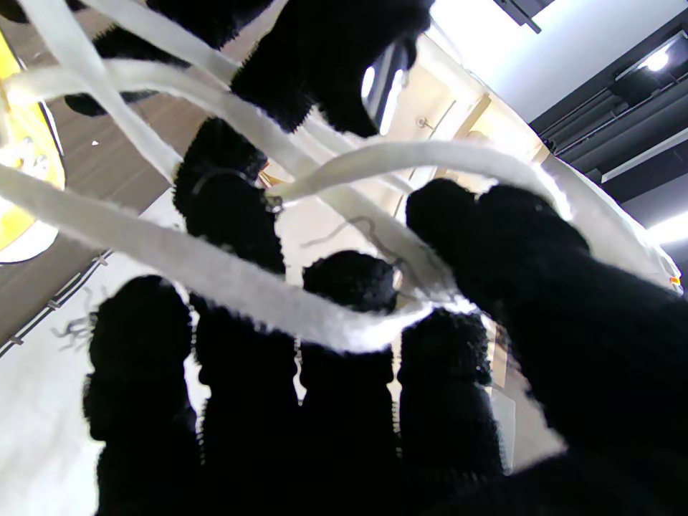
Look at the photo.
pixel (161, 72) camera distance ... 108 millimetres.
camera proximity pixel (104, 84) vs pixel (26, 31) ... Pixel (104, 84).
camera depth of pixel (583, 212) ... 970 millimetres.
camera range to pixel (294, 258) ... 568 millimetres.
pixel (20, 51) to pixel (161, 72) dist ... 144 millimetres.
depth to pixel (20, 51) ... 183 millimetres.
